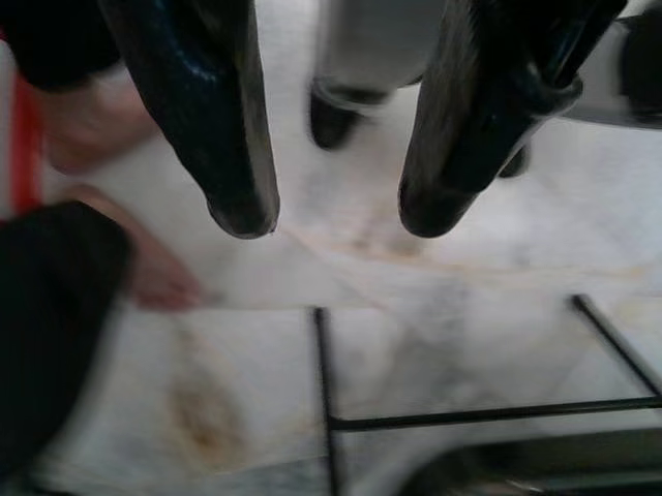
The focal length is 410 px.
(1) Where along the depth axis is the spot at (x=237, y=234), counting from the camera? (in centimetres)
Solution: 9.2
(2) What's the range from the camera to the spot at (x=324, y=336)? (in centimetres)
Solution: 61.8
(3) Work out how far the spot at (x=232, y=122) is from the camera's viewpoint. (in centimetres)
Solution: 6.0
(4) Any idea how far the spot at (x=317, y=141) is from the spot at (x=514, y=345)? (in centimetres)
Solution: 45.5
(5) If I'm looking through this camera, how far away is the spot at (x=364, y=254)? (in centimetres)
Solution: 61.6
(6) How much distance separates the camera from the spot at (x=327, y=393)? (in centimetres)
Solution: 59.9
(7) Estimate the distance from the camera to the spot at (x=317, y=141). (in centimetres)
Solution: 58.5
